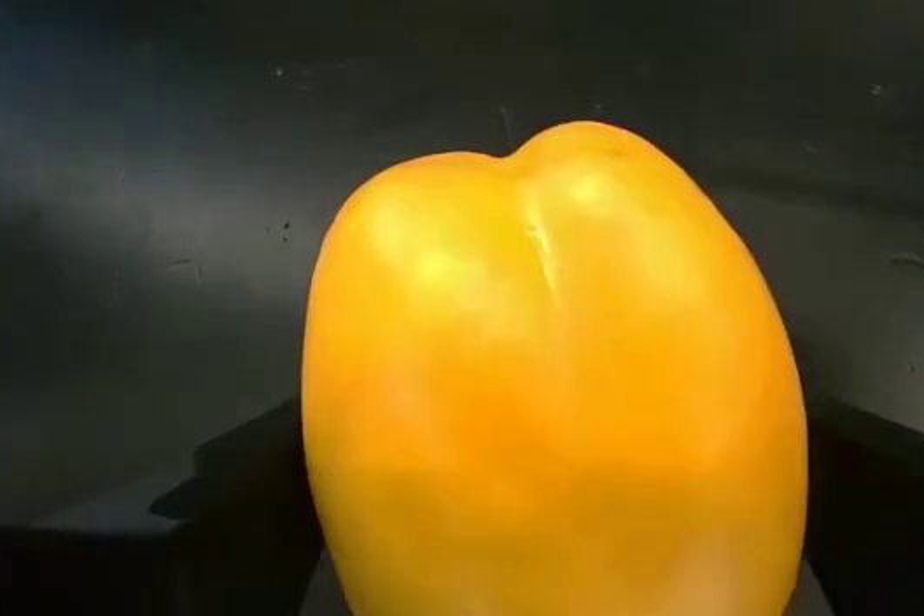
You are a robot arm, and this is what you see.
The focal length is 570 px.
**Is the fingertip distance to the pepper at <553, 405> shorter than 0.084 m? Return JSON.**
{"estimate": true}

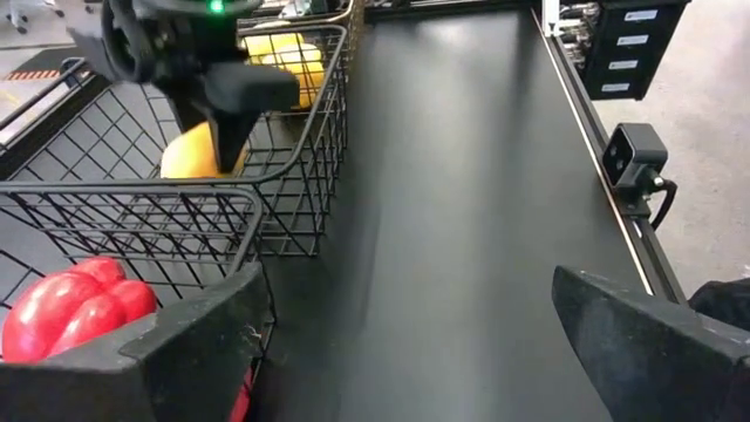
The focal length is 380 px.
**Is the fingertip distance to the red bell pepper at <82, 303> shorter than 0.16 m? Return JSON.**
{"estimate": false}

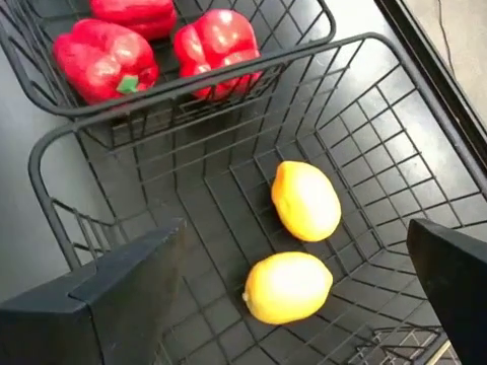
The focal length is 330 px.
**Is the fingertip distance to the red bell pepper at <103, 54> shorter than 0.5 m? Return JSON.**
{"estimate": true}

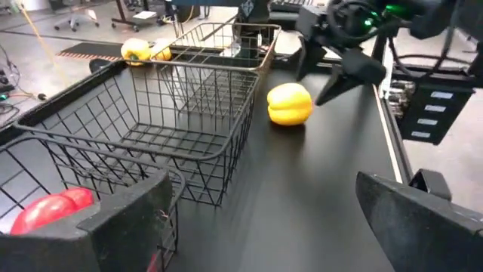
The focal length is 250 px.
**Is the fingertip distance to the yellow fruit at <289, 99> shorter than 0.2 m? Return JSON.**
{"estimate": false}

